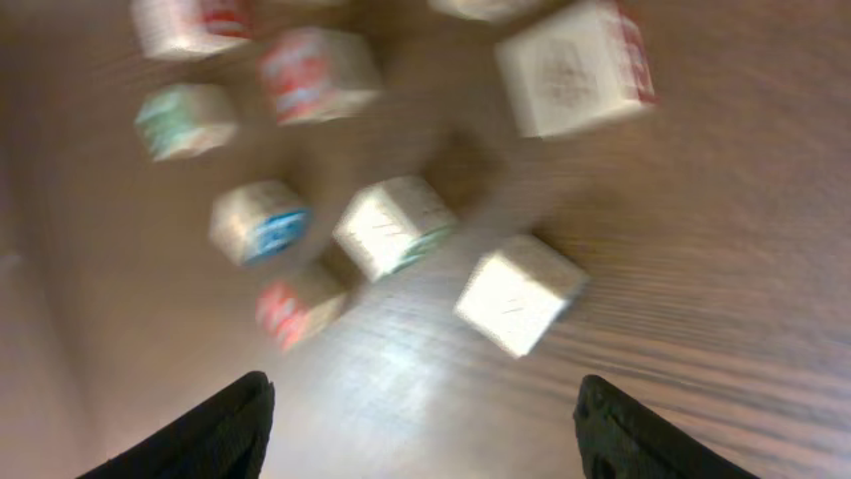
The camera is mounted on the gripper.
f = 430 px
how much further does the gripper need to advance to be level with the pale block at (524, 285)
Give it in cm. Number only. Answer: 5.9
side-to-side offset of the pale block at (524, 285) from fingertips
Give it in cm. Answer: right: 3.6
